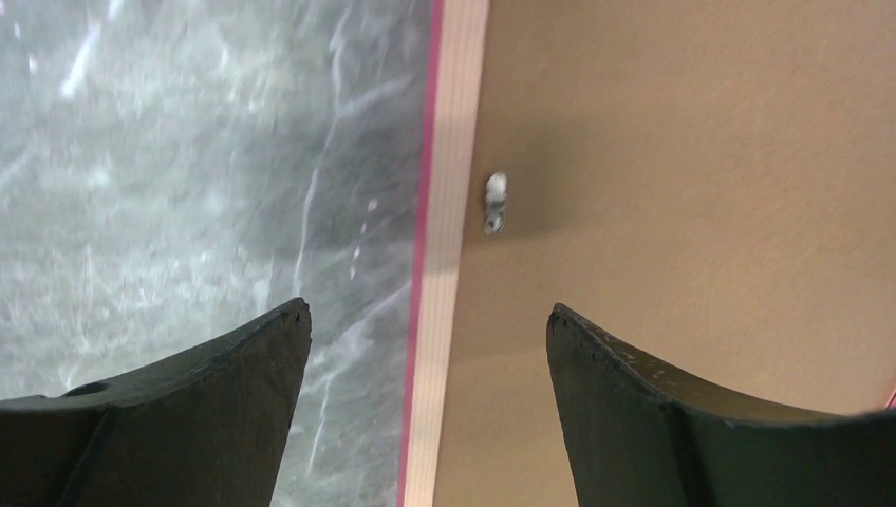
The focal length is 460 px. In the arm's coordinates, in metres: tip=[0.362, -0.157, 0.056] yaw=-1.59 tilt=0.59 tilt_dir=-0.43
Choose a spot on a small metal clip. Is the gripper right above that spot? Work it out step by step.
Small metal clip: pixel (496, 187)
Going straight down, the gripper lands at: (405, 262)
Offset right in the picture: about 0.034 m
Offset up in the picture: about 0.032 m
Picture right, in the arm's axes = (cos(yaw), sin(yaw)) = (cos(-1.59), sin(-1.59)) = (-0.019, -1.000)
Picture up, in the arm's axes = (-sin(yaw), cos(yaw)) = (1.000, -0.019)
Move = offset right * picture right + offset up * picture up = 0.034 * (-0.019, -1.000) + 0.032 * (1.000, -0.019) = (0.031, -0.035) m
Target = tip + move = (0.362, -0.157) + (0.031, -0.035) = (0.393, -0.192) m
Length of the move = sqrt(0.031^2 + (-0.035)^2) = 0.047 m
Lined up (within 0.02 m)? 0.047 >= 0.02, so no
